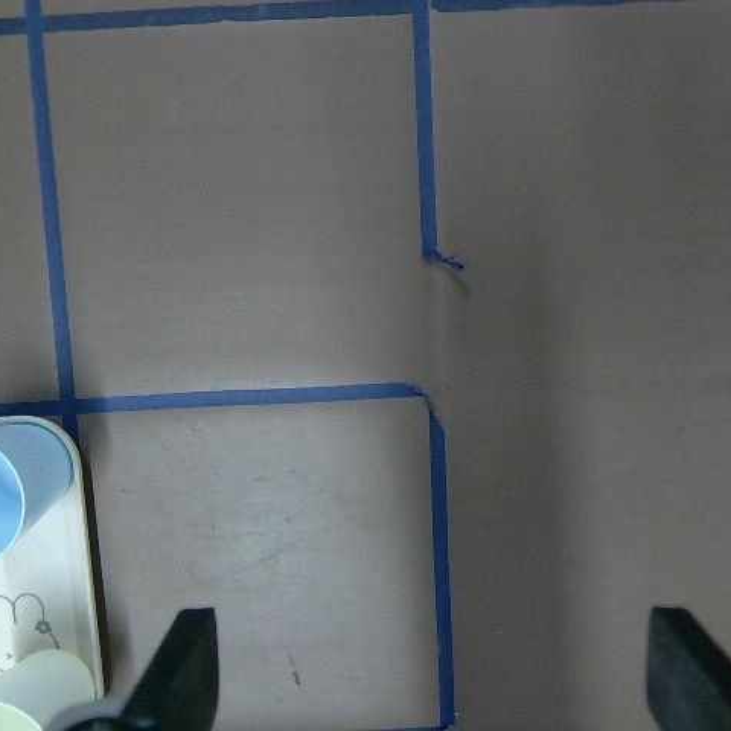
**Which of the image's two halves, left or right, should you print if you want the pale green cup at (23, 693) out of the print?
(A) left (B) right**
(B)

**For the slowest grab of the pale green cup at (23, 693), should the gripper parked at the right or left edge of the picture be used?
(A) left (B) right**
(B)

